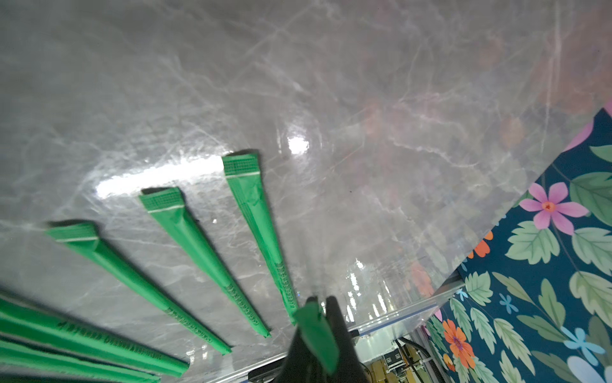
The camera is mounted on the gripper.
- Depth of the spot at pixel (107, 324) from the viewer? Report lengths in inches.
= 5.6
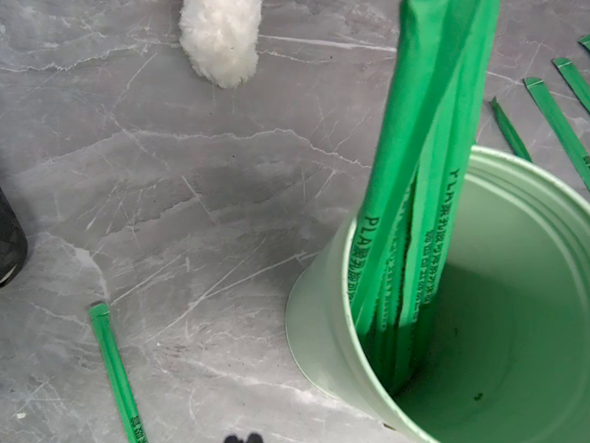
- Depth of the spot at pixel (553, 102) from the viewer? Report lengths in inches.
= 14.1
